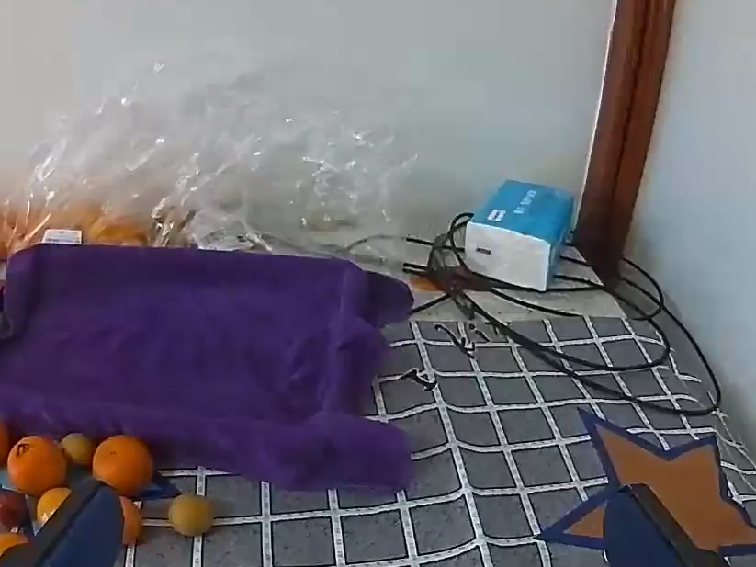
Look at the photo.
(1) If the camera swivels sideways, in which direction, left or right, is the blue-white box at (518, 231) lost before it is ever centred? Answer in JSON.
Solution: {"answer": "left"}
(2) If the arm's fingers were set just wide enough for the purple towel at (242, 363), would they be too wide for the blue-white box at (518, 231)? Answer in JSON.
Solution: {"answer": "yes"}
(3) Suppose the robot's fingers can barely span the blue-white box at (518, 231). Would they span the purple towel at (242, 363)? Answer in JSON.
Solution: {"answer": "no"}
